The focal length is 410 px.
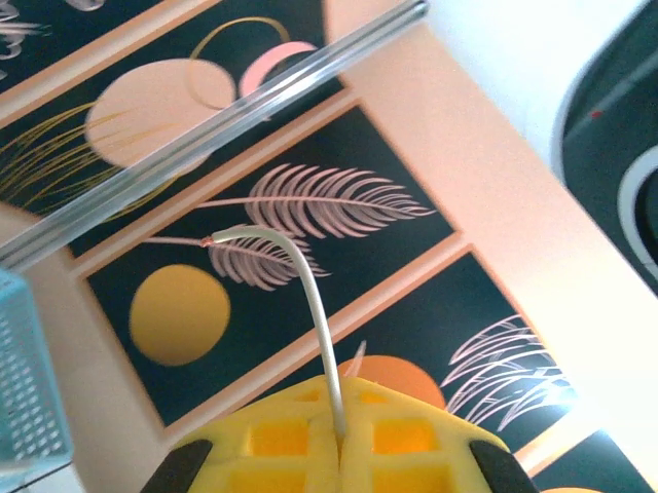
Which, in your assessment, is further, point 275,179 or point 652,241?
point 652,241

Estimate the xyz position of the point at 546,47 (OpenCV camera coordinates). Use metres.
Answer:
(1.057, -0.969, 1.938)

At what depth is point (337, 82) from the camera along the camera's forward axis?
79.3cm

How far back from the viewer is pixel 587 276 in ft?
2.28

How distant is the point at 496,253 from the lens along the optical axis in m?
0.71

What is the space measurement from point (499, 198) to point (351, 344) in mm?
373

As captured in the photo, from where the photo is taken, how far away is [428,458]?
6.0 cm

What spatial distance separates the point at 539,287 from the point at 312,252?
0.40 metres

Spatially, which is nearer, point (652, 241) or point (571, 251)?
point (571, 251)

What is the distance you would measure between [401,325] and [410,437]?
647 millimetres

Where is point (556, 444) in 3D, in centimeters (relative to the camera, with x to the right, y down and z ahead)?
(37.3, 31.7, 65.3)

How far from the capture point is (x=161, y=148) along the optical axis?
746 millimetres

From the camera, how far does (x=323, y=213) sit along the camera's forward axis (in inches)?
29.37

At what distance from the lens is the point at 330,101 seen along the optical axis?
0.79 m

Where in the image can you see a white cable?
[311, 298]

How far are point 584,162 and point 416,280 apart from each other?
2.05 meters

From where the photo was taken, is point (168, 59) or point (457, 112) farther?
point (457, 112)

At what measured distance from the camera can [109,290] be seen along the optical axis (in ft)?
2.42
